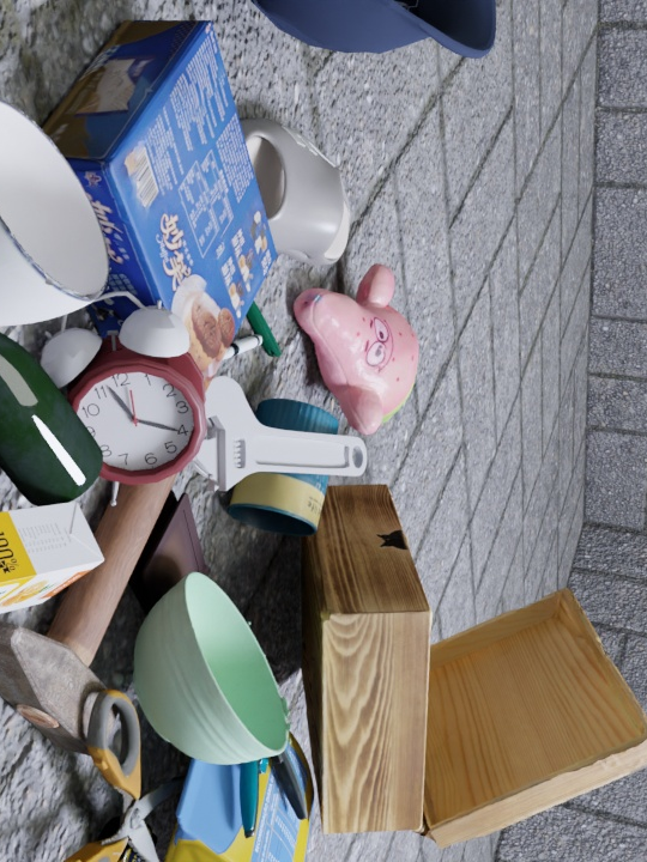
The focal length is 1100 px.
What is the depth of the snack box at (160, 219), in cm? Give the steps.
Opposite edges: (115, 30), (214, 374)
Real size ~ 24.5 cm
Size in pixels = sqrt((214 - 115)**2 + (374 - 30)**2) = 358 px
Distance = focal length * real size / size in pixels = 1100 * 24.5 / 358 = 75.3 cm
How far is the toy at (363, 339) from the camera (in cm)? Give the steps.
Opposite edges: (314, 287), (370, 435)
Real size ~ 16.4 cm
Size in pixels = sqrt((370 - 314)**2 + (435 - 287)**2) = 158 px
Distance = focal length * real size / size in pixels = 1100 * 16.4 / 158 = 114.2 cm
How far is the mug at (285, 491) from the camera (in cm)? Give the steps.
Opposite edges: (300, 401), (265, 531)
Real size ~ 12.4 cm
Size in pixels = sqrt((300 - 265)**2 + (531 - 401)**2) = 135 px
Distance = focal length * real size / size in pixels = 1100 * 12.4 / 135 = 101.0 cm
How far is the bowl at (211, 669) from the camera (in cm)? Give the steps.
Opposite edges: (184, 576), (274, 756)
Real size ~ 15.3 cm
Size in pixels = sqrt((274 - 184)**2 + (756 - 576)**2) = 201 px
Distance = focal length * real size / size in pixels = 1100 * 15.3 / 201 = 83.7 cm
